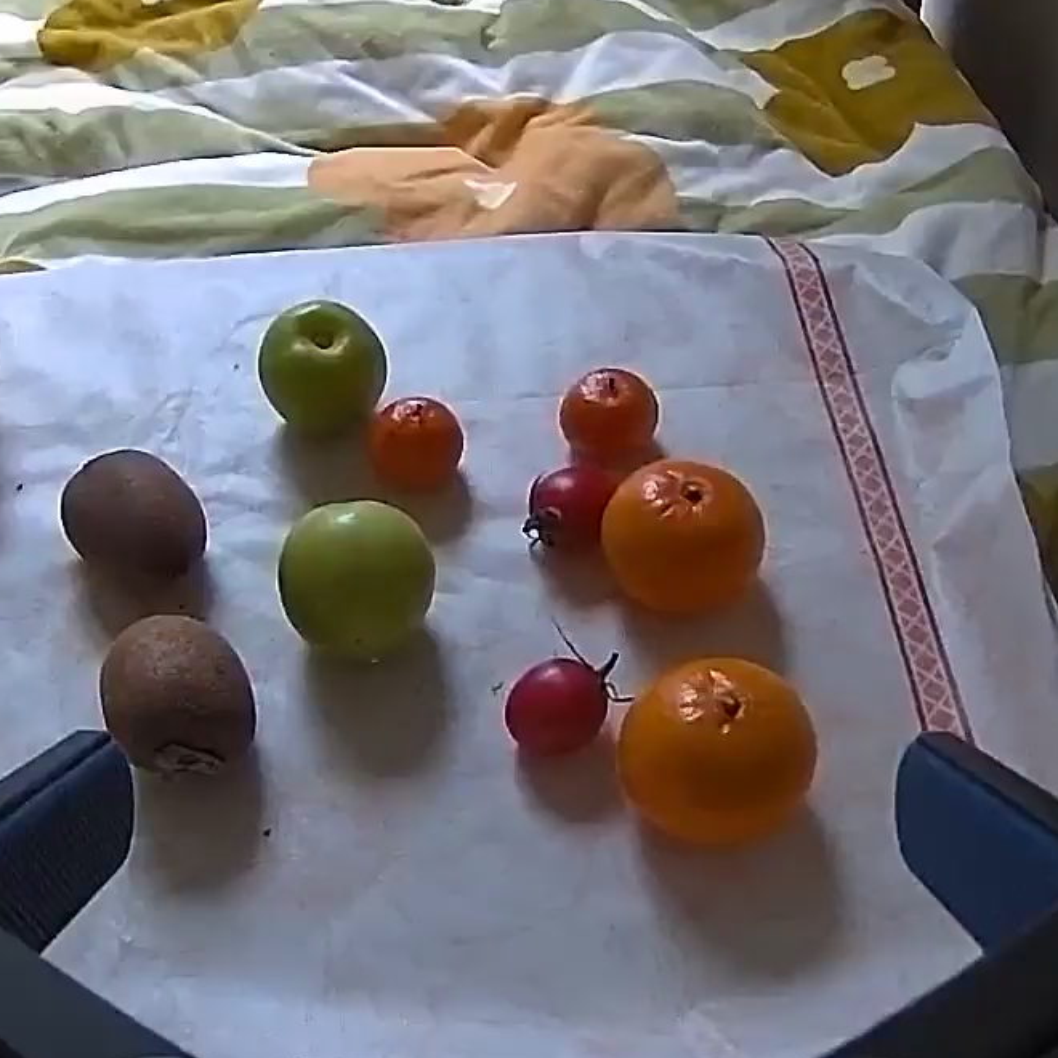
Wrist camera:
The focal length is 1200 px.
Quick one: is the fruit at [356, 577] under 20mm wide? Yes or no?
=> No
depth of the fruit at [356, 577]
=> 403mm or so.
